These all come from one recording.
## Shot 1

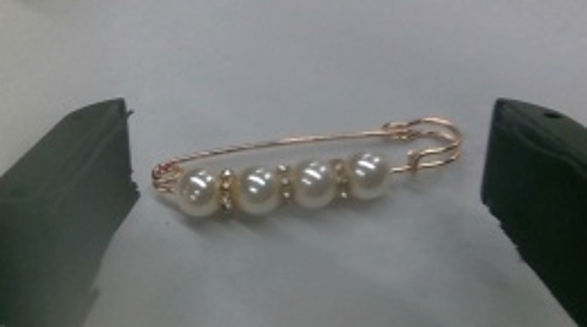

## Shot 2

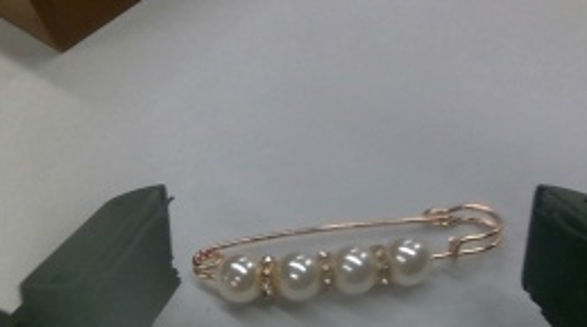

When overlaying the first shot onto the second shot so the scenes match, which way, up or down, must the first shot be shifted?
Down.
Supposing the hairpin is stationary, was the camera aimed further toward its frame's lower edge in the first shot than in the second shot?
Yes.
